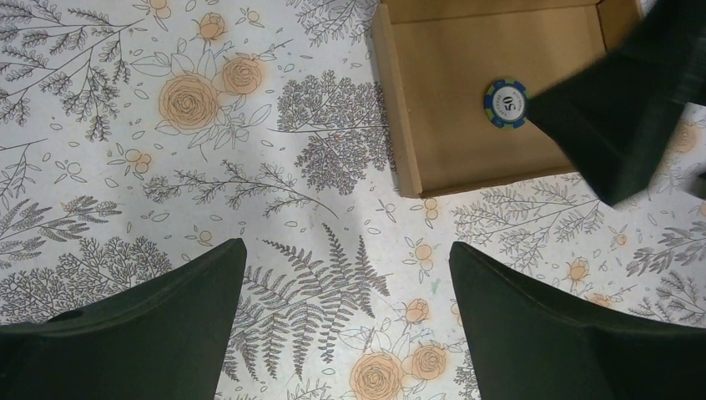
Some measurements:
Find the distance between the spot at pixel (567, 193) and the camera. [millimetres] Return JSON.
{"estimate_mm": 289}
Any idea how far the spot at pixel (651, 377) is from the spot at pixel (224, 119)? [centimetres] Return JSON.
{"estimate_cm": 25.3}
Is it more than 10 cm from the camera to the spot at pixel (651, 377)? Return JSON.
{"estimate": false}
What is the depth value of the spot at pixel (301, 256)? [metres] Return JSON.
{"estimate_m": 0.255}
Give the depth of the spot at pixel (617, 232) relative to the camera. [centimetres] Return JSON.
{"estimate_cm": 29.5}
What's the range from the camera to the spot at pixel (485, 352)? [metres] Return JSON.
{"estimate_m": 0.110}
